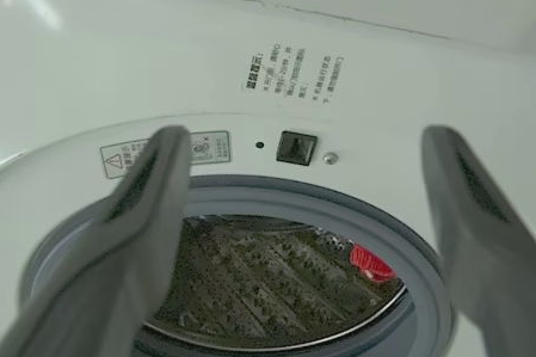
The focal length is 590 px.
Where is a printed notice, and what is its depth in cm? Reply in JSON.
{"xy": [294, 73], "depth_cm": 30.8}
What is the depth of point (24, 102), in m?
0.318
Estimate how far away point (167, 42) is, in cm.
29.7
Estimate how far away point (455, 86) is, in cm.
31.4
